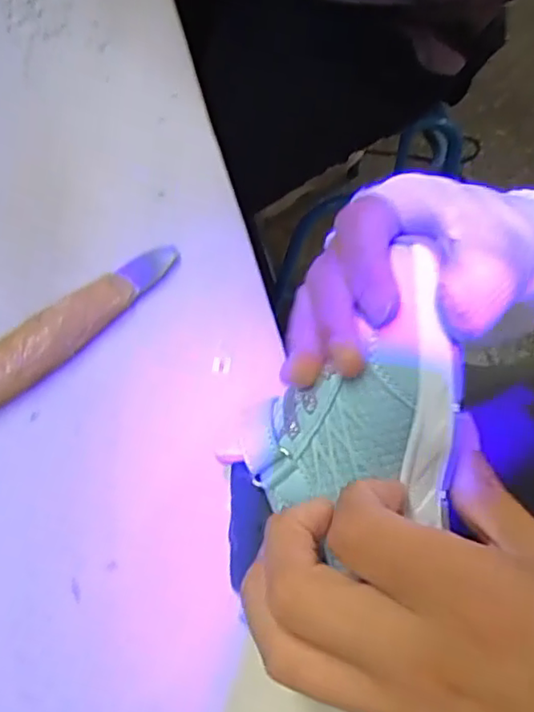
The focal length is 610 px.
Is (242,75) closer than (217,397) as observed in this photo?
No

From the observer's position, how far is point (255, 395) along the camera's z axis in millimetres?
343

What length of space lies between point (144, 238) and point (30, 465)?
0.157 metres

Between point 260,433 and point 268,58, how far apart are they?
583 mm

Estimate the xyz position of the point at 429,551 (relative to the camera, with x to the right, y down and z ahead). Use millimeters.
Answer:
(51, 61, 200)

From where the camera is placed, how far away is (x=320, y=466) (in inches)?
9.93

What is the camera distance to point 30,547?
30.1 cm

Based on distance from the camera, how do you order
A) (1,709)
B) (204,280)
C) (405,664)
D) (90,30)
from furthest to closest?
(90,30)
(204,280)
(1,709)
(405,664)

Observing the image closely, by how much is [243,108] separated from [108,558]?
23.64 inches

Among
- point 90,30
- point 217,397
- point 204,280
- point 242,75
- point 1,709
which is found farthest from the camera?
point 242,75

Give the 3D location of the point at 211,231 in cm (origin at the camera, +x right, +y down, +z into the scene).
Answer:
(-3.7, -8.2, 39.1)

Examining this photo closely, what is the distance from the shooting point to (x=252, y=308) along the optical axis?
37.1 centimetres

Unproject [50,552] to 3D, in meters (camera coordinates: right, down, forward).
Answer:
(-0.107, 0.096, 0.301)

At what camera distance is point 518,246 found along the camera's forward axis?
0.809 feet

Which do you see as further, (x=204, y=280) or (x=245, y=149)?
(x=245, y=149)

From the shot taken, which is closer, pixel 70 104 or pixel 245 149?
pixel 70 104

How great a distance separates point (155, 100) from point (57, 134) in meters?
0.075

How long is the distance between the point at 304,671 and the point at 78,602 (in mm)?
133

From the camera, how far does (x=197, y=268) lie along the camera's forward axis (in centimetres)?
38.1

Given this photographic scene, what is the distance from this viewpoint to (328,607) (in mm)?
201

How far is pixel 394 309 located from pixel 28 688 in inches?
9.02

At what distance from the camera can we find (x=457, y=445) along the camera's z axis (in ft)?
0.839

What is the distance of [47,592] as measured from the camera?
0.293 m
